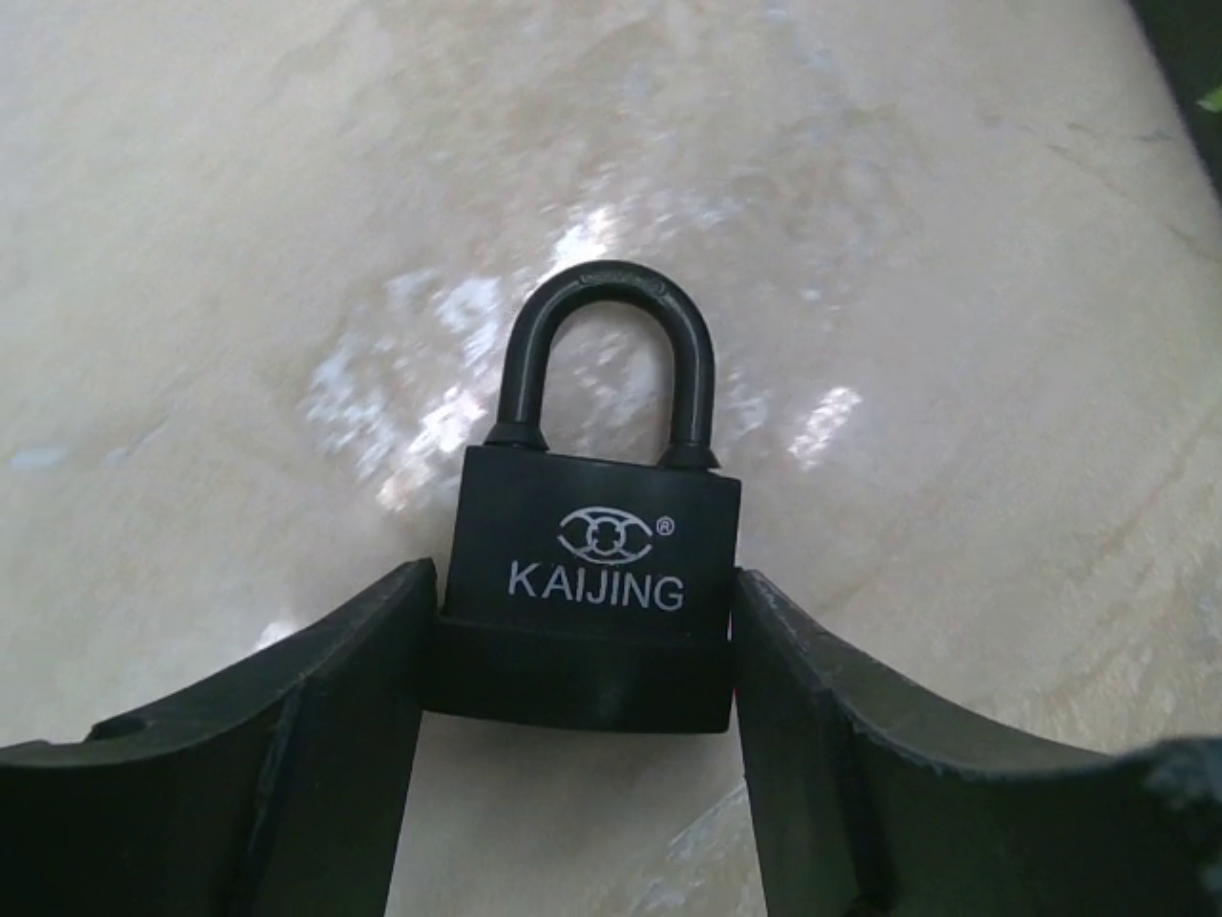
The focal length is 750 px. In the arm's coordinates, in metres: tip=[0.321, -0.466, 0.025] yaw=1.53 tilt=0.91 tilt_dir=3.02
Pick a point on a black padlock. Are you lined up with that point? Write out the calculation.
Black padlock: at (596, 575)
Spot straight below the gripper: (582, 587)
Error right in the image ≈ 0.002 m
Error up in the image ≈ 0.003 m
Image right, in the arm's axes = (cos(yaw), sin(yaw)) = (cos(1.53), sin(1.53)) = (0.041, 0.999)
Image up, in the arm's axes = (-sin(yaw), cos(yaw)) = (-0.999, 0.041)
Move = error right × image right + error up × image up = 0.002 × (0.041, 0.999) + 0.003 × (-0.999, 0.041) = (-0.003, 0.002) m
New position = tip + move = (0.321, -0.466) + (-0.003, 0.002) = (0.318, -0.464) m
Distance to move = √((-0.003)² + 0.002²) = 0.004 m
Lined up (within 0.02 m)? 0.004 < 0.02, so yes
